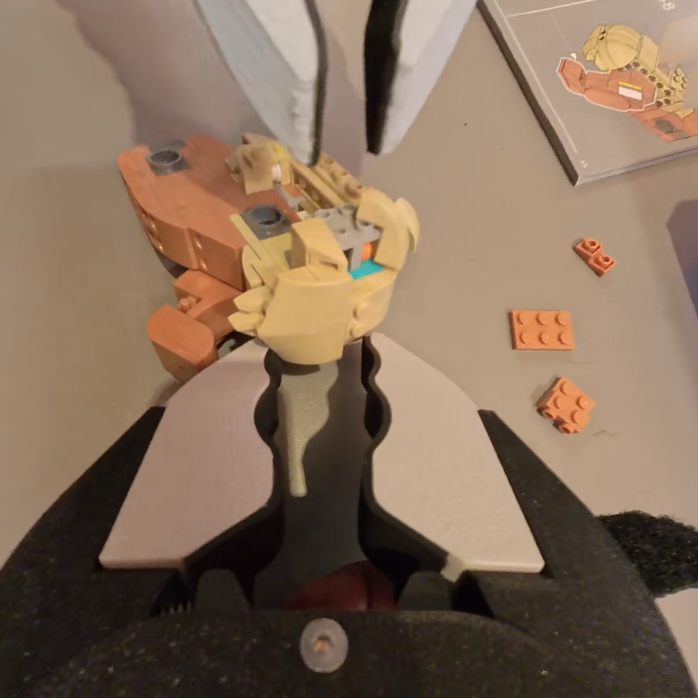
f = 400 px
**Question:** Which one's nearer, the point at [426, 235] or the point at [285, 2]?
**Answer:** The point at [285, 2]

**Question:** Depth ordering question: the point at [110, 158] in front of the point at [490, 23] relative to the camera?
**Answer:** Yep

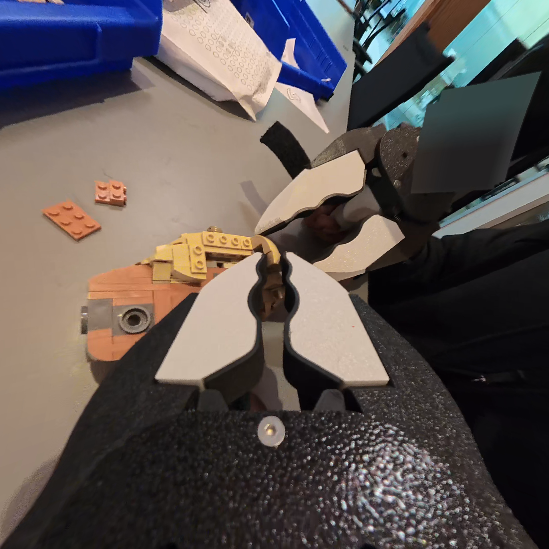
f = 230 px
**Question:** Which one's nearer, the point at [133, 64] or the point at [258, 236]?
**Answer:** The point at [258, 236]

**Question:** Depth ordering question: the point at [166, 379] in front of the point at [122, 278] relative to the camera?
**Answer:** Yep

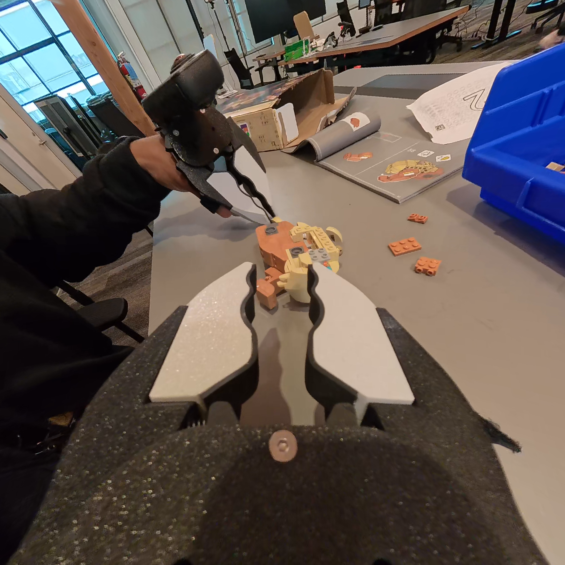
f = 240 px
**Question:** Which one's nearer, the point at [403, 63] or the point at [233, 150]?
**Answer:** The point at [233, 150]

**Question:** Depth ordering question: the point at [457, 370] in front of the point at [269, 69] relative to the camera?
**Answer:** Yep

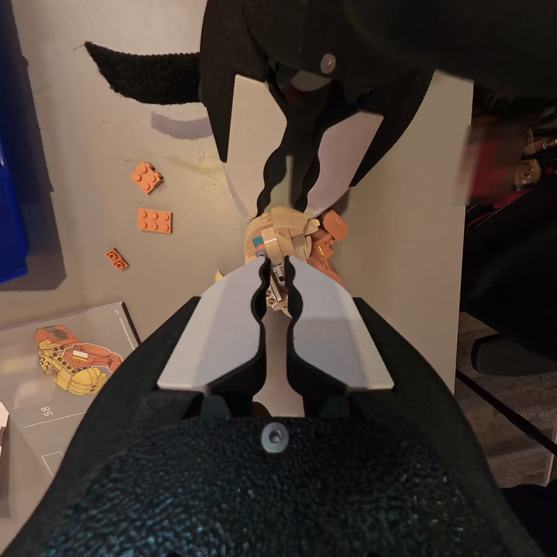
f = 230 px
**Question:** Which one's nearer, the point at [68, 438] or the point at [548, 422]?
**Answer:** The point at [68, 438]

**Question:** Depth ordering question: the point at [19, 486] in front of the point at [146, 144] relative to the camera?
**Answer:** Nope

